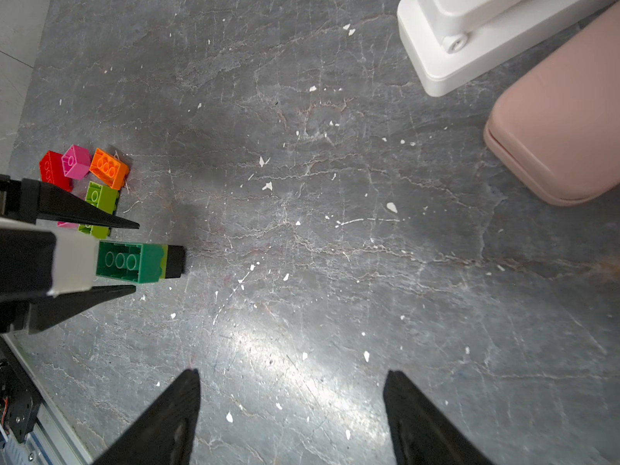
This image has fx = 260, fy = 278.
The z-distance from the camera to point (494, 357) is 17.0 cm.
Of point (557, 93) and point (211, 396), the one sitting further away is point (211, 396).
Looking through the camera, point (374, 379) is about 19.4 cm away.
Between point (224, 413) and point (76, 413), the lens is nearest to point (224, 413).
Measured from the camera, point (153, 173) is 30.9 cm away.
